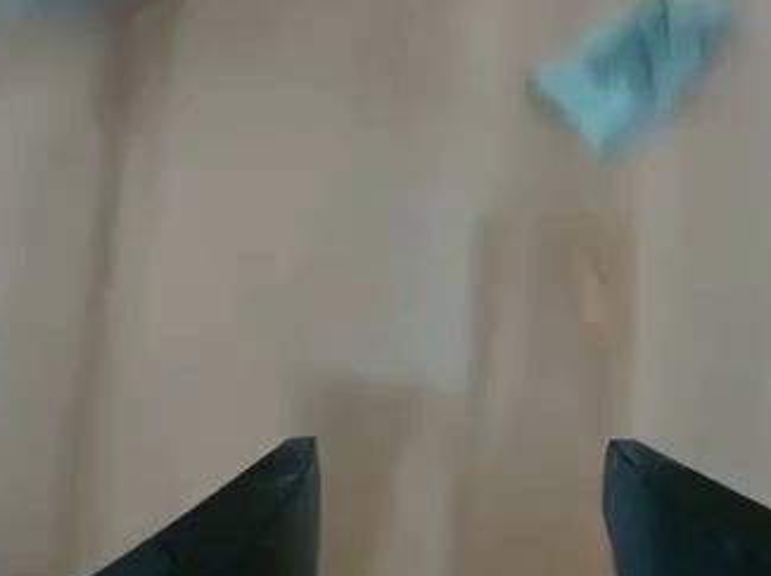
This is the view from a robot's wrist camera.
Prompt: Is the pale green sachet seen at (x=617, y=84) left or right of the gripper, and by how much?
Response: right 2.0 inches

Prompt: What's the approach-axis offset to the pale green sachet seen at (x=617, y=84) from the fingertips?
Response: 4.8 inches

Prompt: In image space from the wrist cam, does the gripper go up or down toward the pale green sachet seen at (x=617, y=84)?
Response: up

